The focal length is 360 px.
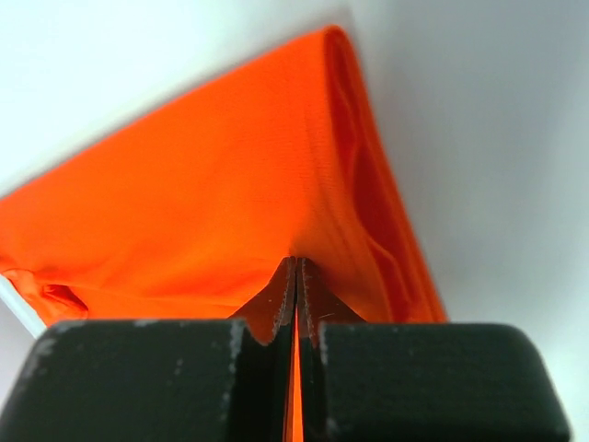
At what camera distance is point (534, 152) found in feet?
0.35

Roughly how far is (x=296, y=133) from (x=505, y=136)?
0.07m

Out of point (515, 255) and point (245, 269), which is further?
point (245, 269)

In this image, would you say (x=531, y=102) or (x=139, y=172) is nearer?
(x=531, y=102)

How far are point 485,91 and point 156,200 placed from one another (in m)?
0.16

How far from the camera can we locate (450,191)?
0.13 meters

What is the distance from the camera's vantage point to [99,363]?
0.110ft

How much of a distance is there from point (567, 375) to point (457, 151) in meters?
0.11

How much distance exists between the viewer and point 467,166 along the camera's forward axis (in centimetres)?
12.0

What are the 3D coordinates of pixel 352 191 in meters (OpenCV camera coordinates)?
(0.021, -0.011, 0.132)

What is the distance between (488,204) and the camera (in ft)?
0.40

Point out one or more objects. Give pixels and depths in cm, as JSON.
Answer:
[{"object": "orange t-shirt", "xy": [212, 184], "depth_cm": 16.3}]

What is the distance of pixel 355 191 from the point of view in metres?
0.13

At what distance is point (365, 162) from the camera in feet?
0.42

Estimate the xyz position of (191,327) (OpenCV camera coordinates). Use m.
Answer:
(-0.011, 0.011, 0.035)

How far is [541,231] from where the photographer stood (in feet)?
0.39

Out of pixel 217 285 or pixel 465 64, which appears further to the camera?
pixel 217 285

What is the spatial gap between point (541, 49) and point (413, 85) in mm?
36
